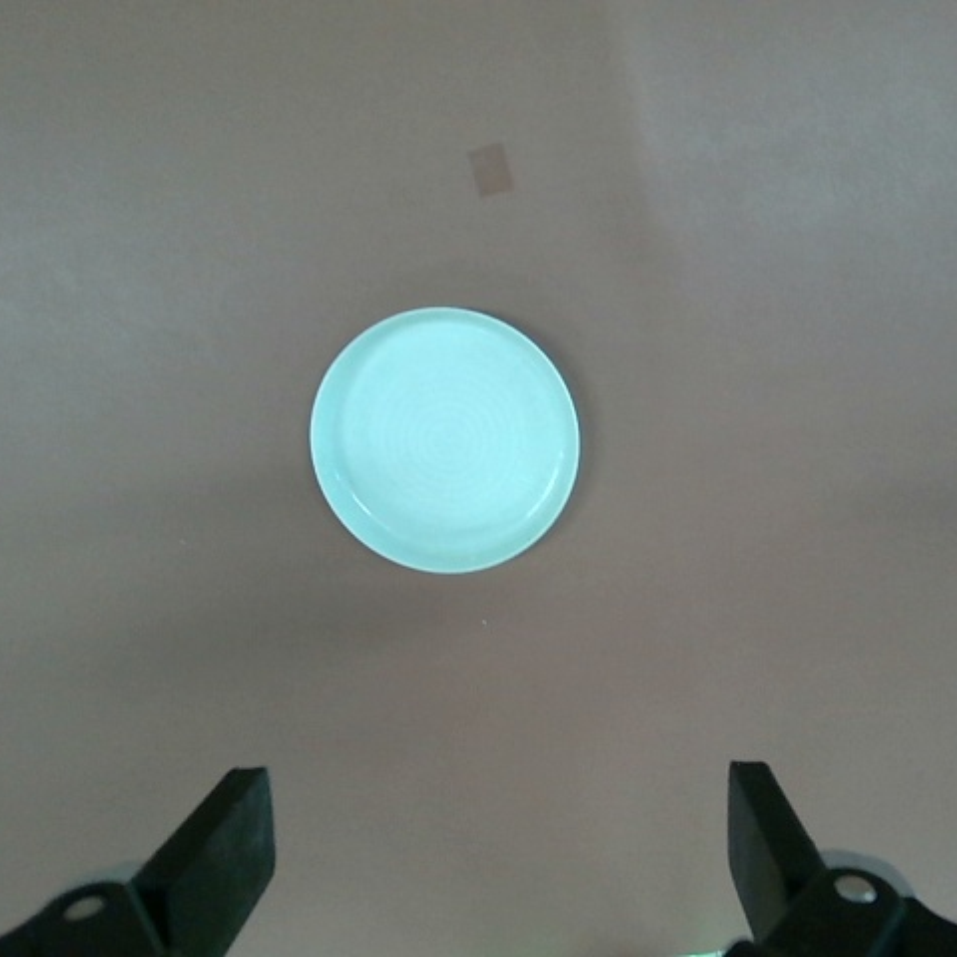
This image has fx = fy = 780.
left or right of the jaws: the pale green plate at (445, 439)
Left.
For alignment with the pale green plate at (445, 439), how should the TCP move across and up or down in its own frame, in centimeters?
Left by 6.5 centimeters, up by 6.2 centimeters.
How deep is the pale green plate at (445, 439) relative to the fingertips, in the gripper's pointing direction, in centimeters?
Around 38.7 centimeters.
